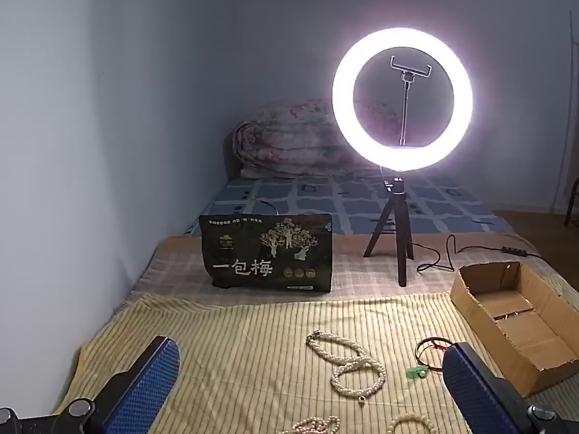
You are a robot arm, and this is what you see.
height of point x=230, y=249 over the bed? It's 7.4 cm up.
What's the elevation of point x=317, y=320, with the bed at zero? Its height is 0.0 cm.
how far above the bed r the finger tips The tips are 25.4 cm up.
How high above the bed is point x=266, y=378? Its height is 0.0 cm.
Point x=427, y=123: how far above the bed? Its height is 29.8 cm.
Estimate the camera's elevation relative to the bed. The camera is at 34.8 cm.
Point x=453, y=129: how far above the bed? It's 29.2 cm up.
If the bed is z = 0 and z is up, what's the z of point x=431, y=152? It's 24.4 cm up.
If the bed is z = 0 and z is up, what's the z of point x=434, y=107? Its height is 33.0 cm.
